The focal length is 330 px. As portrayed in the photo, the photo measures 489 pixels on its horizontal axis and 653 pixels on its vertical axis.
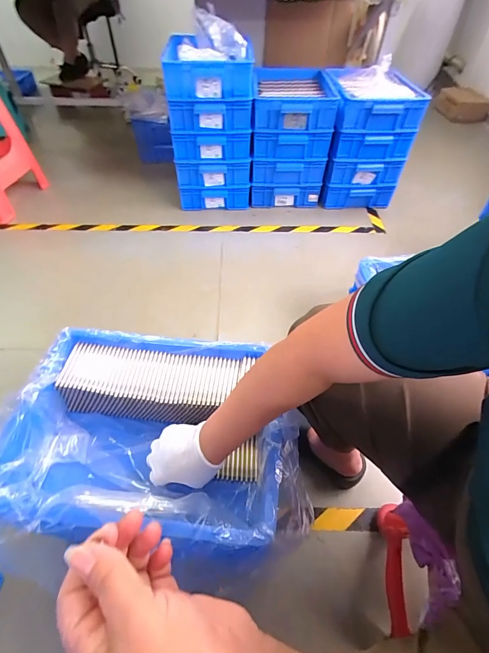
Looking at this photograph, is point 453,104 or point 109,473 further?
point 453,104

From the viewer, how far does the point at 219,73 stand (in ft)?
3.41

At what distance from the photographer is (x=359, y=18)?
1658 millimetres

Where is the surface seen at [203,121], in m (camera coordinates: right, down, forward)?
(-0.143, -0.714, 1.158)

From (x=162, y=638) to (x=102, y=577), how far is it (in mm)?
48

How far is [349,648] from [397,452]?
429 mm

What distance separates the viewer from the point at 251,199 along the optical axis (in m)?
1.39

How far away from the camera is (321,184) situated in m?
1.35

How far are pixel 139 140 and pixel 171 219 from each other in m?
0.44

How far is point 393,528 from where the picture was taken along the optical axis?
2.029ft

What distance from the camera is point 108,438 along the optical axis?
0.58 m

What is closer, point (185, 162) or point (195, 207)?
point (185, 162)

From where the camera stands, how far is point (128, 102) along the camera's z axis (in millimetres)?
1599

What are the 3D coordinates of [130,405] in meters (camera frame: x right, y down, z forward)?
(-0.199, 0.138, 0.572)

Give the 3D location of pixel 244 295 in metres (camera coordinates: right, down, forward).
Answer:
(-0.001, -0.104, 1.107)

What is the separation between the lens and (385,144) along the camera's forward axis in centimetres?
124.3

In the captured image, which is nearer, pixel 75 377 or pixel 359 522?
pixel 75 377

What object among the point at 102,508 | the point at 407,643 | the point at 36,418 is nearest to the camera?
the point at 407,643

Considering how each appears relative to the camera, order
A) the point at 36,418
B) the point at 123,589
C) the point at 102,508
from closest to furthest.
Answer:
the point at 123,589 < the point at 102,508 < the point at 36,418

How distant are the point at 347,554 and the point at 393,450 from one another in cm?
38.8

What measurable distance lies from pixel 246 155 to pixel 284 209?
279mm

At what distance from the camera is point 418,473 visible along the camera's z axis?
0.40 meters

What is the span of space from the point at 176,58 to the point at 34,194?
32.71 inches
